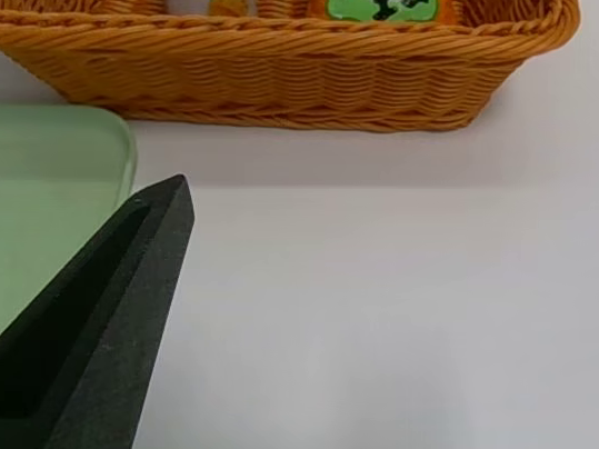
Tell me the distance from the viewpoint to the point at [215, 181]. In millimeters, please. 379
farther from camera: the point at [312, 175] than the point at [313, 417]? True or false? true
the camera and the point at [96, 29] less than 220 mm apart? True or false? false
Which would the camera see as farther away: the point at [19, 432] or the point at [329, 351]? point at [329, 351]
